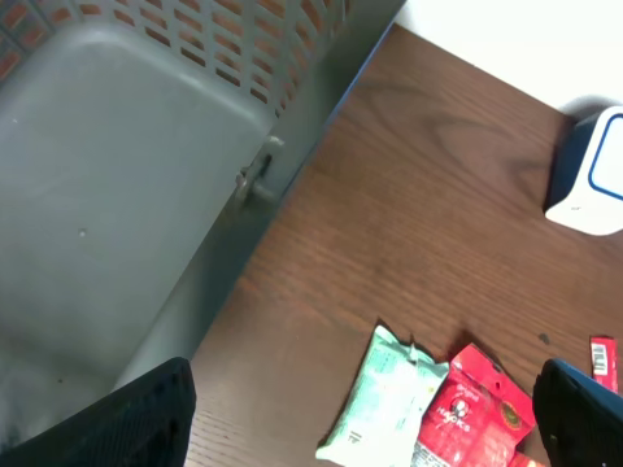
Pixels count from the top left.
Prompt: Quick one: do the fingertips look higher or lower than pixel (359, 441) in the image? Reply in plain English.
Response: The fingertips are higher in the image.

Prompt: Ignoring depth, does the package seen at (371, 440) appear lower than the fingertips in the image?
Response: Yes.

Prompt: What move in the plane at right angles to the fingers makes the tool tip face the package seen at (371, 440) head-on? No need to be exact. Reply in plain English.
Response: Move the gripper 10 mm to the right and 263 mm down.

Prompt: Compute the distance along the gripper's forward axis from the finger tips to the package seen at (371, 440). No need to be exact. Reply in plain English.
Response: Still 189 mm.

